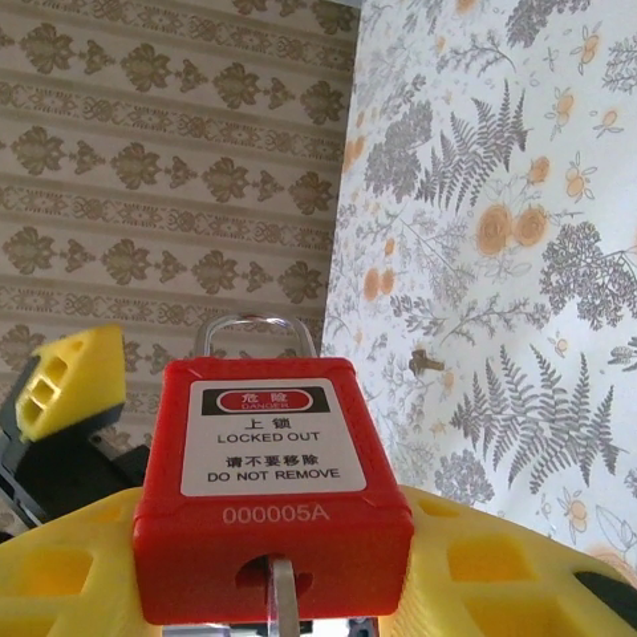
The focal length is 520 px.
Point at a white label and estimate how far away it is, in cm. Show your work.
Position in the image: (262, 437)
Edges: (186, 439), (349, 434)
Span in pixels = √((349 - 186)² + (439 - 434)²) = 163 px
Real span ≈ 2.7 cm
Distance from the camera = focal length · real span / span in pixels = 520 · 2.7 / 163 = 8.6 cm
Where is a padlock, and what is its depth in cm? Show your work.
Position in the image: (271, 467)
Edges: (147, 470), (387, 465)
Span in pixels = √((387 - 147)² + (470 - 465)²) = 240 px
Real span ≈ 3.7 cm
Distance from the camera = focal length · real span / span in pixels = 520 · 3.7 / 240 = 8.0 cm
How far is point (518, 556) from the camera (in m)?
0.071
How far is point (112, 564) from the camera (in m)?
0.069
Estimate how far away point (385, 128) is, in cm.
61.6
